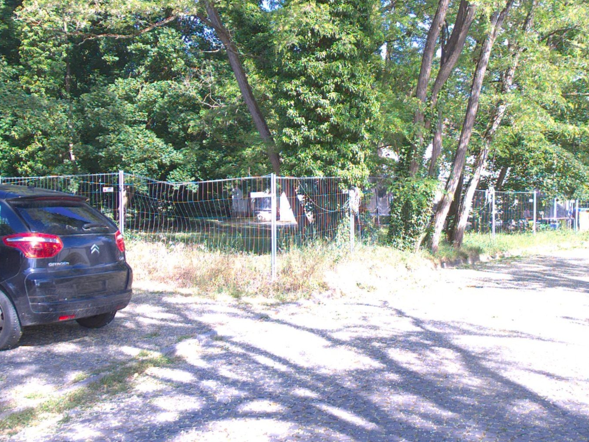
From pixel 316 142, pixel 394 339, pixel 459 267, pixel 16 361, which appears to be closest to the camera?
pixel 16 361

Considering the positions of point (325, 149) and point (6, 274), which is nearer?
point (6, 274)

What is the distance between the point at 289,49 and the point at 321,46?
705mm

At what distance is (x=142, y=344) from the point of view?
801 centimetres

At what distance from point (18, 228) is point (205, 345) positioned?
2.39 meters

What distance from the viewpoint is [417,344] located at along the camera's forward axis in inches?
314

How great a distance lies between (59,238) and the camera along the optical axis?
7407mm

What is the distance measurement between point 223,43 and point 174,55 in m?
15.1

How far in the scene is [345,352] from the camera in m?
7.51

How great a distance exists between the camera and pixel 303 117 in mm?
14836

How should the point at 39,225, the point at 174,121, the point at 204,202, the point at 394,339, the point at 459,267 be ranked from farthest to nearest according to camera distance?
the point at 204,202 → the point at 174,121 → the point at 459,267 → the point at 394,339 → the point at 39,225

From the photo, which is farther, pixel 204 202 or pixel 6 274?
pixel 204 202

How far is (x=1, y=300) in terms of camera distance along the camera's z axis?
720 centimetres

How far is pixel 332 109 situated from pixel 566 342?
304 inches

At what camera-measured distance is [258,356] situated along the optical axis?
7276mm

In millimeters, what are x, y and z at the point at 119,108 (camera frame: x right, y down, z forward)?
(-7554, -4625, 30336)

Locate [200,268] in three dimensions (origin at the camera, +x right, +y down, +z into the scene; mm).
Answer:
(-1761, 851, 13217)

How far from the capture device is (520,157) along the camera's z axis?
28.2 metres

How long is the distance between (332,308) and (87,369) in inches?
196

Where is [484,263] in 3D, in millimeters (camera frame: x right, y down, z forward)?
(5377, 1139, 19927)

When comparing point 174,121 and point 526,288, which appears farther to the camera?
point 174,121

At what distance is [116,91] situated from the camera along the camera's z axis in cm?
3307

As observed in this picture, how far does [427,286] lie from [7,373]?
9.00 meters
